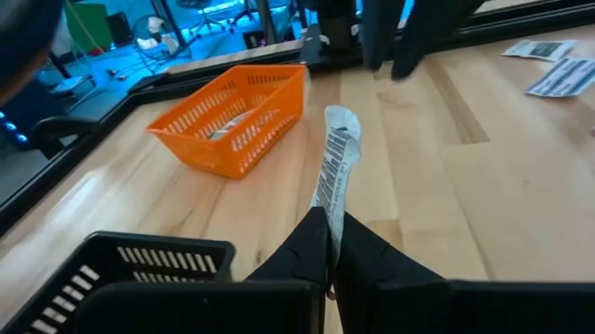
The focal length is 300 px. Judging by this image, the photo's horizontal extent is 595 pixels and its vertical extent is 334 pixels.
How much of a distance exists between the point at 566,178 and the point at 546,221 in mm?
49

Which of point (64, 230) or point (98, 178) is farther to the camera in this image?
point (98, 178)

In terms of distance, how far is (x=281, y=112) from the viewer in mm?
333

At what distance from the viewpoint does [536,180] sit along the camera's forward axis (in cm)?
22.0

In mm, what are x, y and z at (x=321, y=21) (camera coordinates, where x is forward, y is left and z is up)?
(434, -35, 209)

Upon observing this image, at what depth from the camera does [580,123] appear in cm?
25.5

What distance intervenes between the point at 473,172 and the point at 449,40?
266 millimetres

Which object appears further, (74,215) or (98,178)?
(98,178)

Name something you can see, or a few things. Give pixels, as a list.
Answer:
- packet (337,167)

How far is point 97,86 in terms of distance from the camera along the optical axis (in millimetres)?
3671

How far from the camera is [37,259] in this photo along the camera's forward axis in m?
0.283

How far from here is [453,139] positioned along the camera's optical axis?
0.278 metres

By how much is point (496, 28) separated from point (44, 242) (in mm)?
598

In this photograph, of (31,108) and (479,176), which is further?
(31,108)

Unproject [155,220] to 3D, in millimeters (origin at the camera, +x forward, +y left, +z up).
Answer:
(288, 135, -51)

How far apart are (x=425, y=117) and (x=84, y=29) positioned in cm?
475.3

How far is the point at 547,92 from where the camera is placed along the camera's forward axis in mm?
297

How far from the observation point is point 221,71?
1.795 ft
